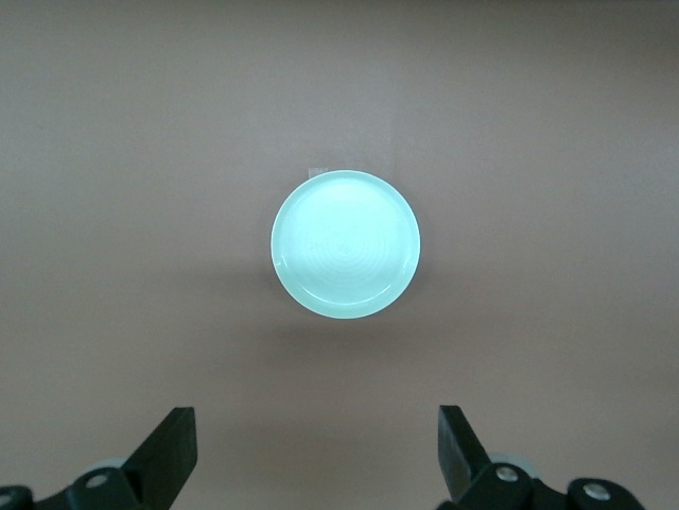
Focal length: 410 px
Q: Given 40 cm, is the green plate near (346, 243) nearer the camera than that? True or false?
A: false
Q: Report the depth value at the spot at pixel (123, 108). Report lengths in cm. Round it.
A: 50 cm
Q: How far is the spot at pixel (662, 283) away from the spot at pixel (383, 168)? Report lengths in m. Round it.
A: 0.40 m
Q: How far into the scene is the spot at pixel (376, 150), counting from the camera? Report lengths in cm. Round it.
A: 51 cm
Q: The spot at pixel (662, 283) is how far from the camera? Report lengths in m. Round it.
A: 0.54 m
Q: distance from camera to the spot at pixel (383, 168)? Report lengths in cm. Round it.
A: 51 cm
